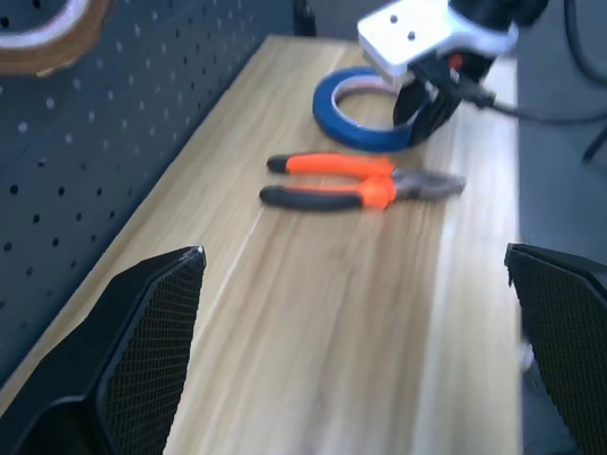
Pixel [124, 202] — depth (centimeters)? Answer in JSON.
Answer:
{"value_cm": 34.1}
So which is further, pixel [606, 331] or pixel [451, 66]? Answer in JSON.
Answer:
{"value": "pixel [451, 66]"}
What distance separates pixel [201, 72] from the camera (centimeters)? Answer in JSON.
Answer:
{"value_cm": 41.3}
which one closer to camera, pixel [171, 1] or pixel [387, 47]? Answer in JSON.
Answer:
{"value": "pixel [387, 47]"}
Estimate how far from the lens pixel [208, 6] is. Give it in centimeters. Answer in JSON.
Answer:
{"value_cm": 40.1}
how far pixel [208, 6] from pixel [451, 66]
Give it in centimeters. Answer in JSON.
Answer:
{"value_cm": 22.8}
